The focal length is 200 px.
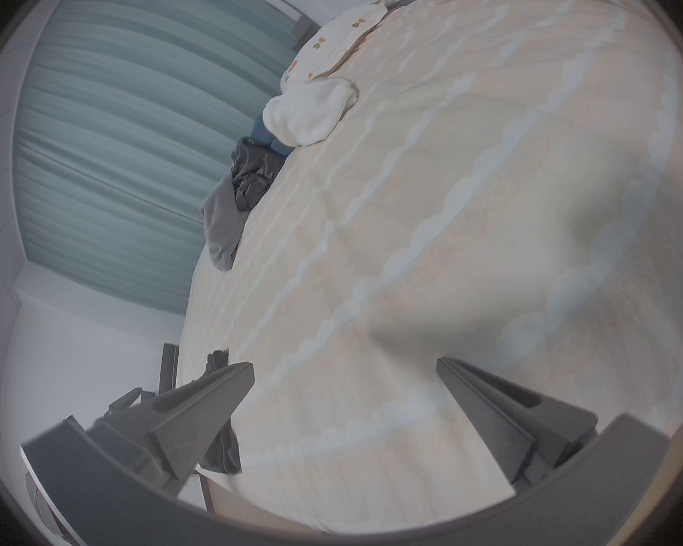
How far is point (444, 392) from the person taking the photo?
8.5 cm

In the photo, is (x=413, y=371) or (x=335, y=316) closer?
(x=413, y=371)

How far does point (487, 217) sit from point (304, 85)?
352mm

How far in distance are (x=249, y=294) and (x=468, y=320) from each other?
30.7cm

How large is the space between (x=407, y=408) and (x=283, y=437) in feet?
0.46

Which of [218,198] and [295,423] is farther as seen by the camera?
[218,198]

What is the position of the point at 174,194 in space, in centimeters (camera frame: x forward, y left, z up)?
(127.0, 136.2, 62.7)

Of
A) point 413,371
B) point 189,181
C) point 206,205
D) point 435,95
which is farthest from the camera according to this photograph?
point 189,181

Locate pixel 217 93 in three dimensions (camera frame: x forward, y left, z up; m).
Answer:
(0.894, 0.822, 1.170)

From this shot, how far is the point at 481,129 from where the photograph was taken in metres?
0.10

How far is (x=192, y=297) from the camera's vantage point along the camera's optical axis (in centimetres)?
107.3

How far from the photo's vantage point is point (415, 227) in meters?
0.12

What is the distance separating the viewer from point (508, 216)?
8.2 centimetres

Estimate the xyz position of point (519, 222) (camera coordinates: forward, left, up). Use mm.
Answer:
(78, -88, 24)

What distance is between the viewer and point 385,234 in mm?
141

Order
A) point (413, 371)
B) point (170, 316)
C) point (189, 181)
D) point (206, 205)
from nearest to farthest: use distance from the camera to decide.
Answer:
point (413, 371) < point (206, 205) < point (189, 181) < point (170, 316)

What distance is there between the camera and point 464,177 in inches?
4.11

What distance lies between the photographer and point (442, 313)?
99 millimetres

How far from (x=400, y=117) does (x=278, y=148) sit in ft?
1.01

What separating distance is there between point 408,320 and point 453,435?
0.07 meters

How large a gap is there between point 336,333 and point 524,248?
0.430 ft

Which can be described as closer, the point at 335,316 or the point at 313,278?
the point at 335,316

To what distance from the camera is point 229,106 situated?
98.5cm
